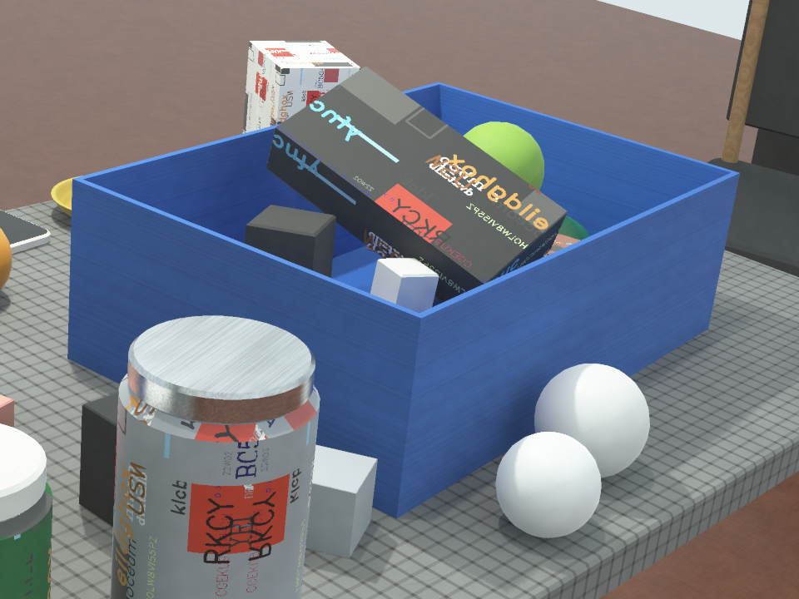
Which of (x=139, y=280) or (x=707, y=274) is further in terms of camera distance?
(x=707, y=274)

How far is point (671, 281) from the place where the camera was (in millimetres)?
1058

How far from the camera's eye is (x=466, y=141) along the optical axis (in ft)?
3.29

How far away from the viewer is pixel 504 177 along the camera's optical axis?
991 millimetres

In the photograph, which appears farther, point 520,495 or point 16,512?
point 520,495

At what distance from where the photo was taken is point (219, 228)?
106.1cm

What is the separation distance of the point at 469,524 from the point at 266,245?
0.21 m

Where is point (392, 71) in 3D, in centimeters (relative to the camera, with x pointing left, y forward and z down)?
(2.2, 478.0, -69.5)

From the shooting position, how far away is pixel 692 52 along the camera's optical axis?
5.43m

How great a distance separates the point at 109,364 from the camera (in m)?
0.96

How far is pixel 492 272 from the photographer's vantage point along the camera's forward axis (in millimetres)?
936

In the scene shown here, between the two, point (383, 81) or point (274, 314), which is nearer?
point (274, 314)

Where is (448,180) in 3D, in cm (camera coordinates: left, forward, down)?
(-3.0, 97.8, -7.4)

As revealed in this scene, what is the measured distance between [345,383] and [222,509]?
20.1cm

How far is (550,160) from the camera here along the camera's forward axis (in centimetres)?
118.1

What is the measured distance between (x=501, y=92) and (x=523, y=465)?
12.896ft

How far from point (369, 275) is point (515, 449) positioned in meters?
0.34
